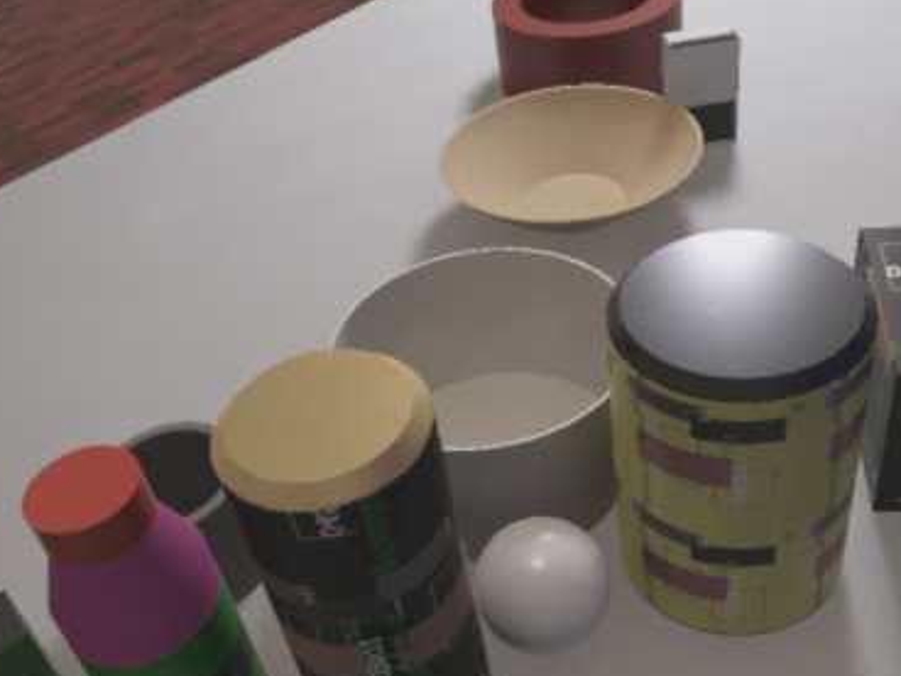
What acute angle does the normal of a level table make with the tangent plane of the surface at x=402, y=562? 0°
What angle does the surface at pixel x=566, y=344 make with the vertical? 6°
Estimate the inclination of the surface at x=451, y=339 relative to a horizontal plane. 84°
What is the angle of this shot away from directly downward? 51°
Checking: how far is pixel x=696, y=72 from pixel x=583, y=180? 8 cm
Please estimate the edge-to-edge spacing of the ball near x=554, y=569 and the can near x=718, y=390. 1 cm
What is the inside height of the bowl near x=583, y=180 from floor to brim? 3 cm
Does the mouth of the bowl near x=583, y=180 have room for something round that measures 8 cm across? yes
